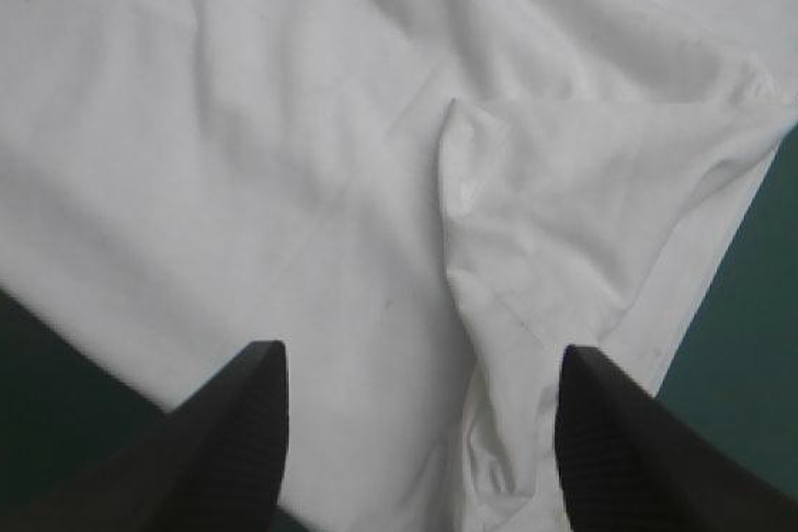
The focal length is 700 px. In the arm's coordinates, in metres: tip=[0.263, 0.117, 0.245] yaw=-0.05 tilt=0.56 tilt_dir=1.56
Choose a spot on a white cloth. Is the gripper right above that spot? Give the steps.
White cloth: pixel (431, 142)
Going straight down, the gripper lands at: (425, 369)
Offset right in the picture ≈ 0.000 m
Offset up in the picture ≈ 0.095 m
Picture right, in the arm's axes = (cos(yaw), sin(yaw)) = (cos(-0.05), sin(-0.05)) = (0.999, -0.050)
Picture up, in the arm's axes = (-sin(yaw), cos(yaw)) = (0.050, 0.999)
Move = offset right * picture right + offset up * picture up = 0.000 * (0.999, -0.050) + 0.095 * (0.050, 0.999) = (0.005, 0.095) m
Goal = tip + move = (0.263, 0.117) + (0.005, 0.095) = (0.268, 0.212) m
Length of the move = sqrt(0.005^2 + 0.095^2) = 0.095 m
Lined up (within 0.02 m)? 0.095 >= 0.02, so no
